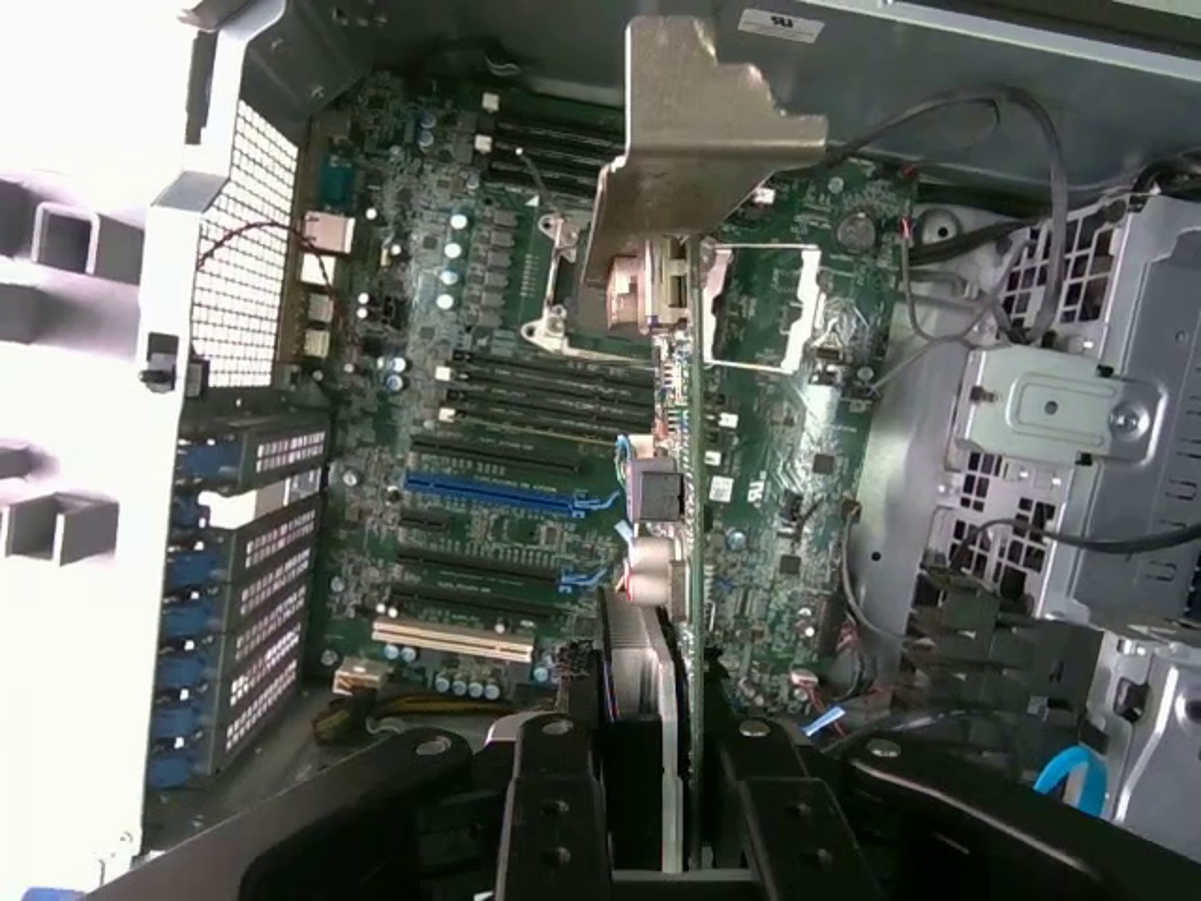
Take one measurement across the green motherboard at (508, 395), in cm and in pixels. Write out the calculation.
Real span ≈ 30.0 cm
Opposite edges: (307, 363), (862, 453)
Span in the image = sqrt((862 - 307)^2 + (453 - 363)^2) = 562 px
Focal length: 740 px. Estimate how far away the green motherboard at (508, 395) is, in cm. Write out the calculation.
Distance from the camera = focal length * real span / span in the image = 740 * 30.0 / 562 = 39.5 cm
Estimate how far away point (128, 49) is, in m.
0.386
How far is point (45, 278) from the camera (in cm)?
39.3
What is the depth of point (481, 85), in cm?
37.3
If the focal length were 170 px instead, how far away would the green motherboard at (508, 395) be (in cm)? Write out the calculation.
Distance from the camera = focal length * real span / span in the image = 170 * 30.0 / 562 = 9.1 cm
